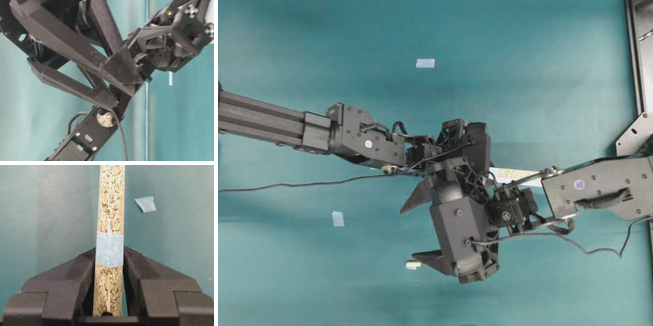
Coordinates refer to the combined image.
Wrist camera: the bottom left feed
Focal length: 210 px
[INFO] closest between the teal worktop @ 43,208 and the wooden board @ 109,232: The wooden board
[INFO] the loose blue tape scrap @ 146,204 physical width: 1.7 centimeters
